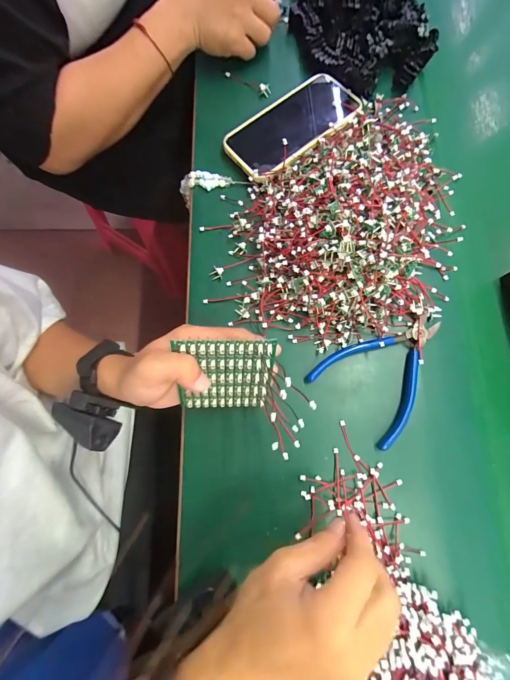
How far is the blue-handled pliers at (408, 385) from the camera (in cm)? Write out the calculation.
Edges: (304, 381), (439, 322)
Physical size across the line of sight ~ 15.2 cm
Apparent size = sqrt((439 - 304)**2 + (381 - 322)**2) = 147 px
Focal length ~ 310 px
Distance = focal length * physical size / apparent size = 310 * 15.2 / 147 = 32.1 cm
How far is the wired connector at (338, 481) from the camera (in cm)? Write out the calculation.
Edges: (335, 448), (339, 515)
Physical size across the line of sight ~ 6.5 cm
Apparent size = sqrt((339 - 335)**2 + (515 - 448)**2) = 67 px
Distance = focal length * physical size / apparent size = 310 * 6.5 / 67 = 30.1 cm
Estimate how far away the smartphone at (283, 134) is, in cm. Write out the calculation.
Edges: (235, 163), (347, 89)
Physical size across the line of sight ~ 16.3 cm
Apparent size = sqrt((347 - 235)**2 + (163 - 89)**2) = 134 px
Distance = focal length * physical size / apparent size = 310 * 16.3 / 134 = 37.7 cm
